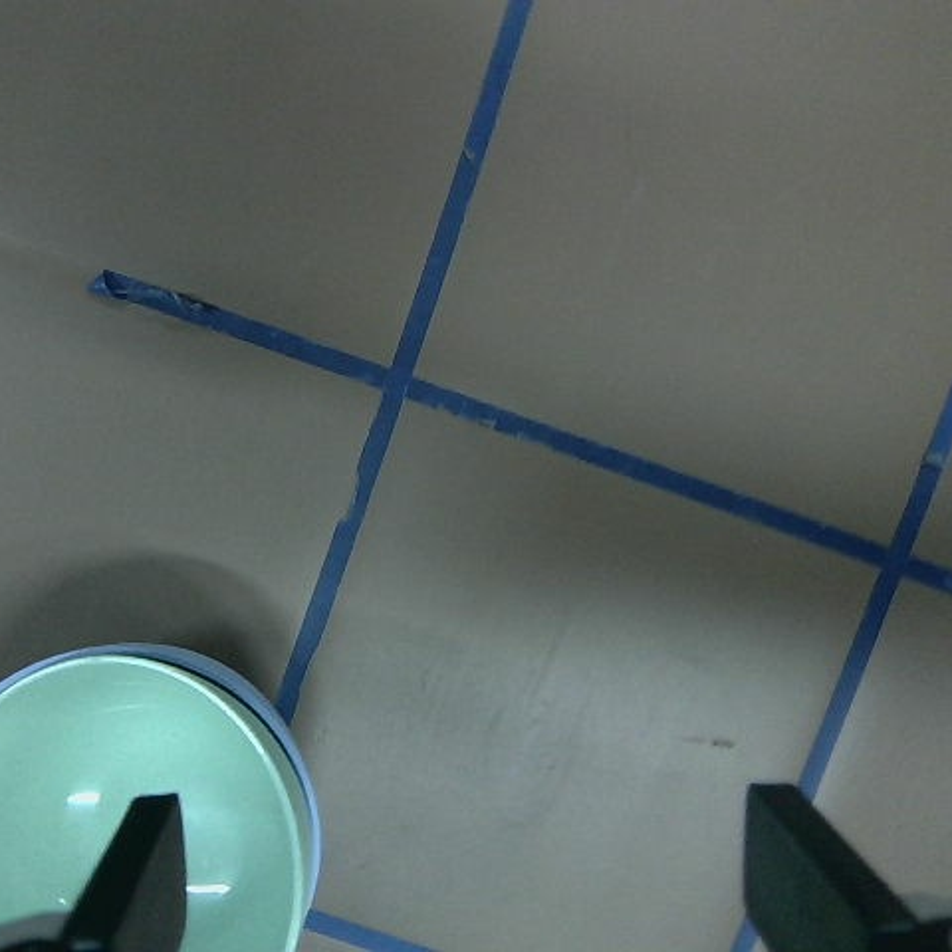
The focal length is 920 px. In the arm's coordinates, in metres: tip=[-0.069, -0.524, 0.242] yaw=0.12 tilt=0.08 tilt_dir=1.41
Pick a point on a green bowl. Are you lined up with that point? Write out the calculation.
Green bowl: at (34, 778)
Spot straight below the gripper: (407, 588)
Offset right in the picture ≈ -0.160 m
Offset up in the picture ≈ -0.072 m
Picture right, in the arm's axes = (cos(yaw), sin(yaw)) = (cos(0.12), sin(0.12)) = (0.993, 0.120)
Picture up, in the arm's axes = (-sin(yaw), cos(yaw)) = (-0.120, 0.993)
Move = offset right * picture right + offset up * picture up = -0.160 * (0.993, 0.120) + (-0.072) * (-0.120, 0.993) = (-0.150, -0.091) m
Target = tip + move = (-0.069, -0.524) + (-0.150, -0.091) = (-0.219, -0.615) m
Distance to move = sqrt((-0.150)^2 + (-0.091)^2) = 0.175 m
Lined up (within 0.02 m)? 0.175 >= 0.02, so no
